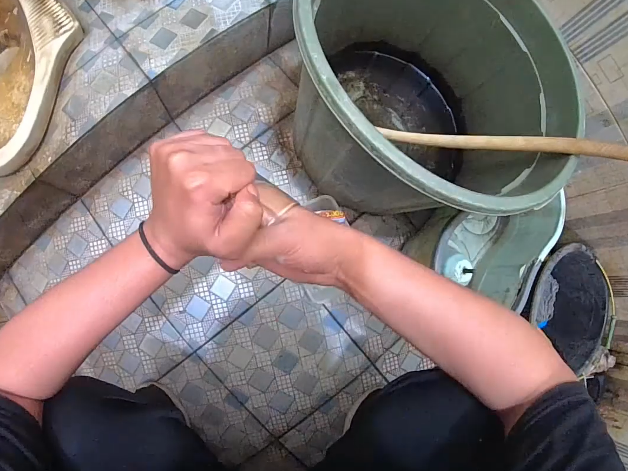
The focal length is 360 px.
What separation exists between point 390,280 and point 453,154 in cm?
47.4

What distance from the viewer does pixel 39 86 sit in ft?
1.369

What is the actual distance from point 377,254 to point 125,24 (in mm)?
568

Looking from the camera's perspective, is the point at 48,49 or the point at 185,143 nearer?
the point at 185,143

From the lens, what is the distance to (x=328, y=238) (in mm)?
296

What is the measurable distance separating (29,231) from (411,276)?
68.9 centimetres

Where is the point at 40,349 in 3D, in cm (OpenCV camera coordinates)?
(-21.2, 9.4, 21.6)

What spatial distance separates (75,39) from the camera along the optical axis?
17.69 inches

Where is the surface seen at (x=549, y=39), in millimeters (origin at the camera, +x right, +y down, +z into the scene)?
(369, -286, 403)

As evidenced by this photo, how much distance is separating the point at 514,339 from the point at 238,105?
643 millimetres

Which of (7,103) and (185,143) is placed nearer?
(185,143)

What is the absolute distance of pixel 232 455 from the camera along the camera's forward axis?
63.7 cm

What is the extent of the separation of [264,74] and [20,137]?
0.495 m

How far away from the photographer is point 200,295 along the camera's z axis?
661mm

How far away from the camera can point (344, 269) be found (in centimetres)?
30.9

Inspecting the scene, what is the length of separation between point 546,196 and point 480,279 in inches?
15.57

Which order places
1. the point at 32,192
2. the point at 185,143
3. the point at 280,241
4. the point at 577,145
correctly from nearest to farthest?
the point at 185,143 < the point at 280,241 < the point at 577,145 < the point at 32,192

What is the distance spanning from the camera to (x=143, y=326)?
632 mm

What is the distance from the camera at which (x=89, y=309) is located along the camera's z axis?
0.238 m

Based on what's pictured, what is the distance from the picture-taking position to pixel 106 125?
0.509m

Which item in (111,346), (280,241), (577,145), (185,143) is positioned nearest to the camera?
(185,143)

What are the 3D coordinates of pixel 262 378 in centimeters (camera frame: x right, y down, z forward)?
(-9.5, 28.2, 66.8)

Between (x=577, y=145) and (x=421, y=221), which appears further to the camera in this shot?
(x=421, y=221)
